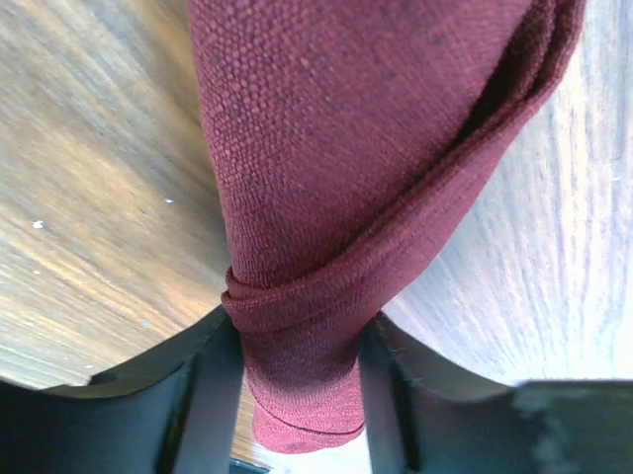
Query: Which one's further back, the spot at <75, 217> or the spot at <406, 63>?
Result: That's the spot at <75, 217>.
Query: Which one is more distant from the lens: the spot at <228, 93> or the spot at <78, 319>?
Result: My answer is the spot at <78, 319>.
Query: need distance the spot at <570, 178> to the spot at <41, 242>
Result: Somewhere around 6.5 in.
